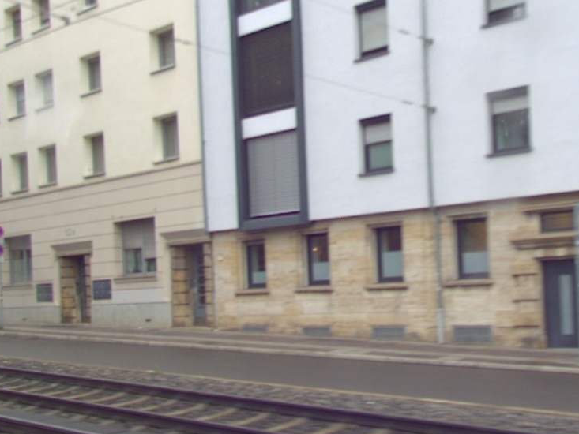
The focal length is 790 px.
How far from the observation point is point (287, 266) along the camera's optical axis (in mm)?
23386

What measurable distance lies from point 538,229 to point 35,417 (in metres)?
11.9

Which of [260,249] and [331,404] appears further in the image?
[260,249]

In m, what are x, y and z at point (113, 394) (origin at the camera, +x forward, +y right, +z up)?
(12.90, -2.85, -2.83)

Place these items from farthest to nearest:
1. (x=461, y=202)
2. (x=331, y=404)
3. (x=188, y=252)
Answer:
(x=188, y=252), (x=461, y=202), (x=331, y=404)

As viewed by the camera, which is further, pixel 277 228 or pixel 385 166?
pixel 277 228

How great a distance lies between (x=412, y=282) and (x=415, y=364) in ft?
13.0

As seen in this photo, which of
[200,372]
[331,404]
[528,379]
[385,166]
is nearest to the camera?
[331,404]

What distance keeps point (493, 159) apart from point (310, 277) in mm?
6937

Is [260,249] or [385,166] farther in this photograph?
[260,249]

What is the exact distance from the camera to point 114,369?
17.8m

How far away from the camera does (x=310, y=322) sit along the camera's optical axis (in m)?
22.7

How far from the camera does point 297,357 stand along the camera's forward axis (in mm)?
19074

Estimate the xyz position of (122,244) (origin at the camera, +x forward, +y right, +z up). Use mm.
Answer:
(29183, -6018, -984)

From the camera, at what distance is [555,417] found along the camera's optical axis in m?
9.28

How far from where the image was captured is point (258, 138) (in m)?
24.1

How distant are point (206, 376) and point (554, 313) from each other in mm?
8163

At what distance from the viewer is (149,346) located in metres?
23.4

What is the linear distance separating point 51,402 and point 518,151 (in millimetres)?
11789

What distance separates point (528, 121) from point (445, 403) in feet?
31.3

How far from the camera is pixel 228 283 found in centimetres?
2503

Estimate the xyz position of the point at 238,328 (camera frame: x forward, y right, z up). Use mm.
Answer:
(24692, -1581, -3420)

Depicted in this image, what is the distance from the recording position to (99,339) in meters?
26.6
